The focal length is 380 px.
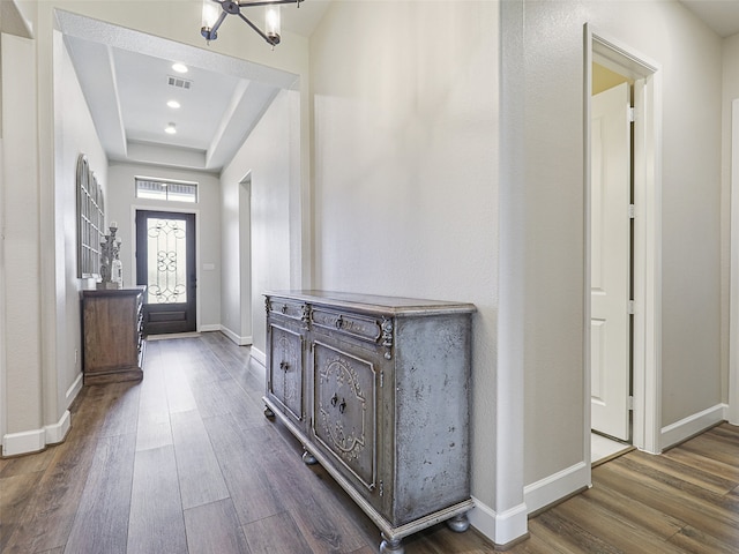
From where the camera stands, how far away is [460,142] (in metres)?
1.69

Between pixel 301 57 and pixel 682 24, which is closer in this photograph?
pixel 682 24

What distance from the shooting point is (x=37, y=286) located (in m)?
2.37

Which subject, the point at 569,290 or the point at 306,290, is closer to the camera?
the point at 569,290

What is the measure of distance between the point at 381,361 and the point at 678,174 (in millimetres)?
2448

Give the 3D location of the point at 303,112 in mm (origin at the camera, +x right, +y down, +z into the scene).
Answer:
(-565, -1401, 3258)

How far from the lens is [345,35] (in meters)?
2.71

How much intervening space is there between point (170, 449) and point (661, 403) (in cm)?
305

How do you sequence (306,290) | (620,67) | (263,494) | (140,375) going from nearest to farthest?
1. (263,494)
2. (620,67)
3. (306,290)
4. (140,375)

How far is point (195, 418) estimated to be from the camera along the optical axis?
9.45 ft

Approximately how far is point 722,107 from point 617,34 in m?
1.46

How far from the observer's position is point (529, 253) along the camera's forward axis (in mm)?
1690

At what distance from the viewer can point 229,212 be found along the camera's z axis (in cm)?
646

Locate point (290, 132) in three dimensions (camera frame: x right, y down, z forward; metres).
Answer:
(-0.71, -1.31, 3.45)

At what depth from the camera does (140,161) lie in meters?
6.39

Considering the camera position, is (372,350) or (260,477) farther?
(260,477)

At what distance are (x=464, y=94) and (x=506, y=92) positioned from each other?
8.1 inches

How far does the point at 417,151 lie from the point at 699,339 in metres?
2.43

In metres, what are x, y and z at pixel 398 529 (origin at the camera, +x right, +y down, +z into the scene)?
(0.11, 0.93, 1.42)

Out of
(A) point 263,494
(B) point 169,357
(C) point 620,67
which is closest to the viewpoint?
(A) point 263,494

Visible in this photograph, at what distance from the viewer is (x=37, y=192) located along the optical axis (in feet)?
7.74

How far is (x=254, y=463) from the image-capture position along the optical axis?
2189 mm

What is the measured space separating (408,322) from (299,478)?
1176 mm
